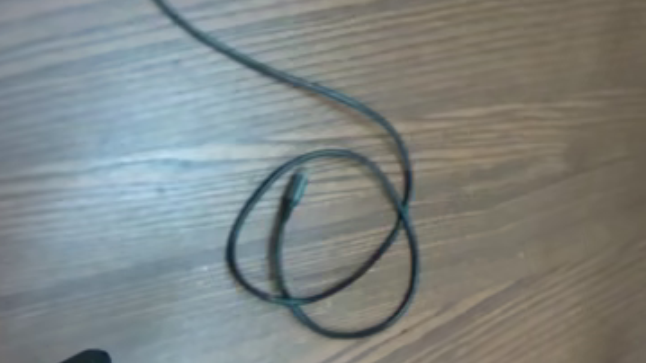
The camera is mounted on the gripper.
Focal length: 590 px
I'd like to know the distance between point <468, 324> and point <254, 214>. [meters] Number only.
0.214

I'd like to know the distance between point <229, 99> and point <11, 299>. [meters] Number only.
0.183

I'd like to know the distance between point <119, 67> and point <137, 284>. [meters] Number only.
0.143

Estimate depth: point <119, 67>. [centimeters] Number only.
40.7

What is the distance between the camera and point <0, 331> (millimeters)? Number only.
375

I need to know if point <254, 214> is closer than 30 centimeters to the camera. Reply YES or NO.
NO

